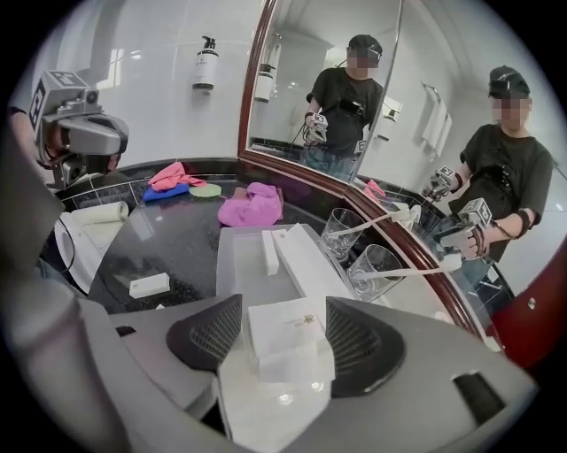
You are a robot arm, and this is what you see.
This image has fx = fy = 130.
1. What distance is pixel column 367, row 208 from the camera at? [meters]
around 0.261 m
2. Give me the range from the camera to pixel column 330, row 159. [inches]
around 12.3 in
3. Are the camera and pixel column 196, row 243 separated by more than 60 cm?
no
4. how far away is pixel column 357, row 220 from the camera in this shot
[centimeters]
around 27.1 cm
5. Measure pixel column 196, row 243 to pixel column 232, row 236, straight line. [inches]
around 3.7 in
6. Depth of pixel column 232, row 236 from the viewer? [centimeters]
around 23.6 cm
